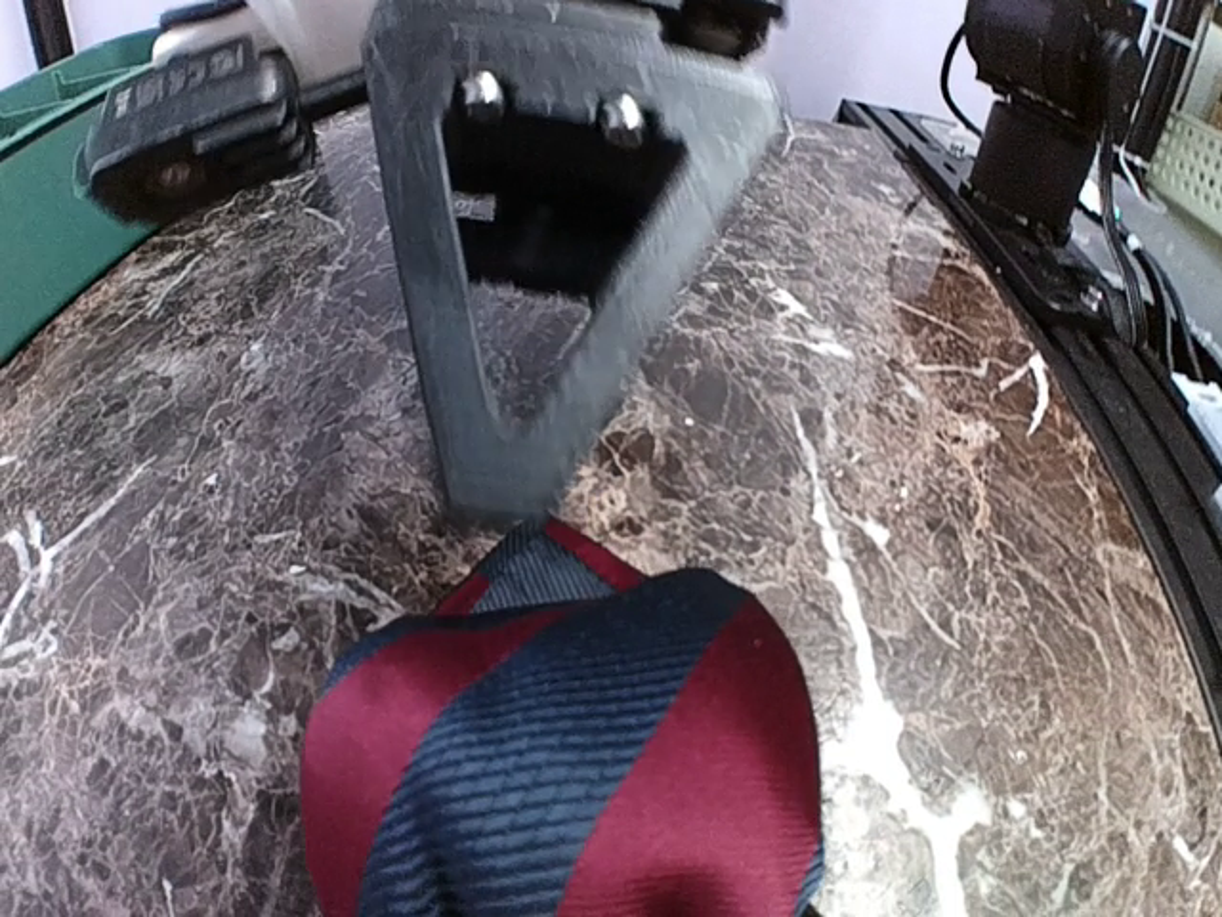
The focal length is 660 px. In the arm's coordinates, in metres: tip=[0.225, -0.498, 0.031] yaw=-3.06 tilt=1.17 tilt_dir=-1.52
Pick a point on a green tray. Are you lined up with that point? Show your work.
Green tray: pixel (62, 243)
Spot straight below the gripper: (604, 834)
Offset right in the image ≈ -0.232 m
Offset up in the image ≈ 0.186 m
Image right, in the arm's axes = (cos(yaw), sin(yaw)) = (cos(-3.06), sin(-3.06)) = (-0.997, -0.082)
Image up, in the arm's axes = (-sin(yaw), cos(yaw)) = (0.082, -0.997)
Move = offset right * image right + offset up * image up = -0.232 * (-0.997, -0.082) + 0.186 * (0.082, -0.997) = (0.247, -0.166) m
Goal = tip + move = (0.225, -0.498) + (0.247, -0.166) = (0.472, -0.664) m
Distance to move = sqrt(0.247^2 + (-0.166)^2) = 0.298 m
Lined up (within 0.02 m)? 0.298 >= 0.02, so no
